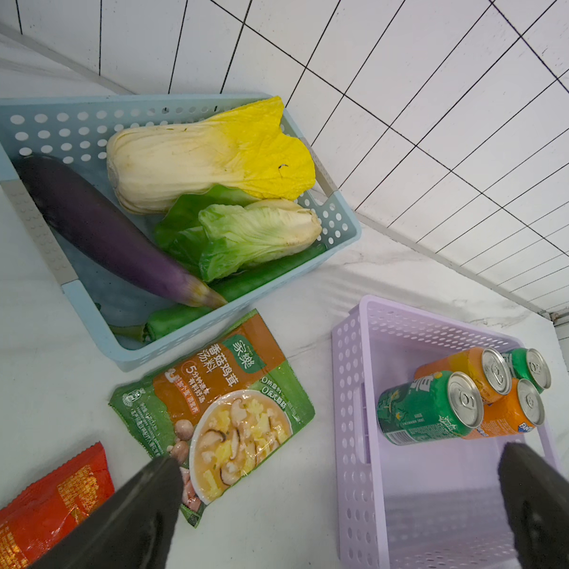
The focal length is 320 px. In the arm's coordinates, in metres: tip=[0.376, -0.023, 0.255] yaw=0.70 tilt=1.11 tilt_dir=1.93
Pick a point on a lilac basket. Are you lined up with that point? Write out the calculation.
Lilac basket: pixel (421, 510)
Going straight down, the gripper lands at: (164, 480)
Offset right in the image ~ 0.301 m
Offset up in the image ~ -0.029 m
Image right, in the arm's axes = (cos(yaw), sin(yaw)) = (cos(0.70), sin(0.70)) = (0.765, 0.644)
Image up, in the arm's axes = (-sin(yaw), cos(yaw)) = (-0.644, 0.765)
Move = offset right * image right + offset up * image up = 0.301 * (0.765, 0.644) + (-0.029) * (-0.644, 0.765) = (0.249, 0.172) m
Target = tip + move = (0.376, -0.023) + (0.249, 0.172) = (0.625, 0.149) m
Length of the move = sqrt(0.249**2 + 0.172**2) = 0.303 m
Lined up (within 0.02 m)? 0.303 >= 0.02, so no
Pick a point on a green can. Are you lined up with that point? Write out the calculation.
Green can: pixel (434, 408)
Going straight down, the gripper lands at: (164, 480)
Offset right in the image ~ 0.226 m
Offset up in the image ~ 0.061 m
Image right, in the arm's axes = (cos(yaw), sin(yaw)) = (cos(0.70), sin(0.70)) = (0.765, 0.644)
Image up, in the arm's axes = (-sin(yaw), cos(yaw)) = (-0.644, 0.765)
Move = offset right * image right + offset up * image up = 0.226 * (0.765, 0.644) + 0.061 * (-0.644, 0.765) = (0.134, 0.192) m
Target = tip + move = (0.376, -0.023) + (0.134, 0.192) = (0.510, 0.169) m
Length of the move = sqrt(0.134**2 + 0.192**2) = 0.234 m
Lined up (within 0.02 m)? 0.234 >= 0.02, so no
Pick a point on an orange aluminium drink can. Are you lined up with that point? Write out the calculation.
Orange aluminium drink can: pixel (481, 362)
Going straight down, the gripper lands at: (164, 480)
Offset right in the image ~ 0.303 m
Offset up in the image ~ 0.115 m
Image right, in the arm's axes = (cos(yaw), sin(yaw)) = (cos(0.70), sin(0.70)) = (0.765, 0.644)
Image up, in the arm's axes = (-sin(yaw), cos(yaw)) = (-0.644, 0.765)
Move = offset right * image right + offset up * image up = 0.303 * (0.765, 0.644) + 0.115 * (-0.644, 0.765) = (0.158, 0.283) m
Target = tip + move = (0.376, -0.023) + (0.158, 0.283) = (0.534, 0.260) m
Length of the move = sqrt(0.158**2 + 0.283**2) = 0.324 m
Lined up (within 0.02 m)? 0.324 >= 0.02, so no
